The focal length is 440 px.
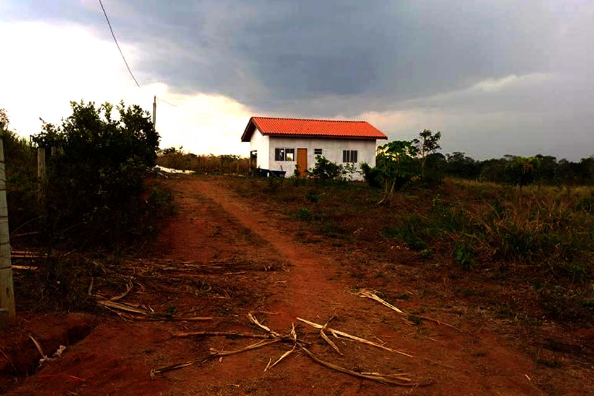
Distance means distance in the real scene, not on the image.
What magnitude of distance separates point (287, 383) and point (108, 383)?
1195 mm

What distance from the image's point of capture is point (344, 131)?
25.5 m

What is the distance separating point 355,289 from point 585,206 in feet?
23.9

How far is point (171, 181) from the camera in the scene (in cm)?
1788

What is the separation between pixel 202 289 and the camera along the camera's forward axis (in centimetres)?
507

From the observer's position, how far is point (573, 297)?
5.05m

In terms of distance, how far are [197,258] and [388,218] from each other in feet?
16.9

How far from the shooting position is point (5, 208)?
343cm

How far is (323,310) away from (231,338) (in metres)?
1.24

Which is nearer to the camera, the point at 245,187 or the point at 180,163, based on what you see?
the point at 245,187

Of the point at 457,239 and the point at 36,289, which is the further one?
the point at 457,239

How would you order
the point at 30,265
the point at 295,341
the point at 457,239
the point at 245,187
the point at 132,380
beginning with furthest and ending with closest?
the point at 245,187, the point at 457,239, the point at 30,265, the point at 295,341, the point at 132,380

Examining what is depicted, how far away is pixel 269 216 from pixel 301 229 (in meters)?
1.72

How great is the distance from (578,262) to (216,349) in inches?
207

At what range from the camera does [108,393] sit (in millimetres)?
2797

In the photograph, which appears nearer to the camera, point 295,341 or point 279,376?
point 279,376

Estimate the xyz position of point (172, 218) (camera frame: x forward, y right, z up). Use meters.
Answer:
(9.86, -2.81, -0.45)

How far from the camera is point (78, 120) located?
841 centimetres

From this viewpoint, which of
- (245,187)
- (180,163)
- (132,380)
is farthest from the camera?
(180,163)

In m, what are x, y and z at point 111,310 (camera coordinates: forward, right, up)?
(4.12, -1.75, -1.06)

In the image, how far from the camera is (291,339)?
382 centimetres

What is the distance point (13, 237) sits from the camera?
637 centimetres

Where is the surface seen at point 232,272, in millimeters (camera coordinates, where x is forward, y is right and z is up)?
(6070, -896, -1033)
